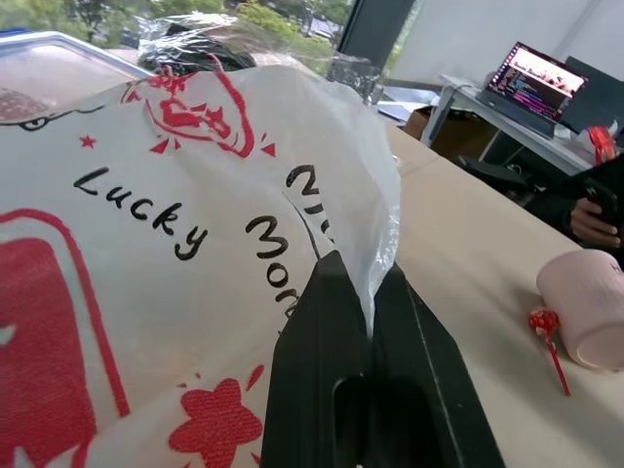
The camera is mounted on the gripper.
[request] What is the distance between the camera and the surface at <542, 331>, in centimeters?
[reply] 34.7 centimeters
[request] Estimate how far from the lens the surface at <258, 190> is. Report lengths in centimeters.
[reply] 13.0 centimeters
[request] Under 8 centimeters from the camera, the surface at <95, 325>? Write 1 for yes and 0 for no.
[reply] 0
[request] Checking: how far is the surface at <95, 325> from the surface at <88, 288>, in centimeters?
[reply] 1.4 centimeters
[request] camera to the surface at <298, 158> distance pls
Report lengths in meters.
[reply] 0.118 meters
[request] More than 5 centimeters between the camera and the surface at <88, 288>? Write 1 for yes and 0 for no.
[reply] 1
